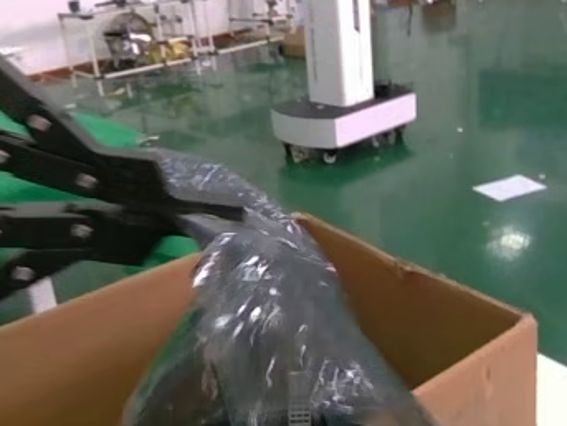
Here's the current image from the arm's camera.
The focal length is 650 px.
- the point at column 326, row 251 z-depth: 2 feet.
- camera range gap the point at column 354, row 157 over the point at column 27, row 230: 10 feet.
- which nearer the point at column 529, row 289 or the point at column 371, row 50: The point at column 529, row 289.
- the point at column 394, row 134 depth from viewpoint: 12 feet.
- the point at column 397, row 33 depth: 20 feet.
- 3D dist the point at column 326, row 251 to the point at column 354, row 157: 9 feet.
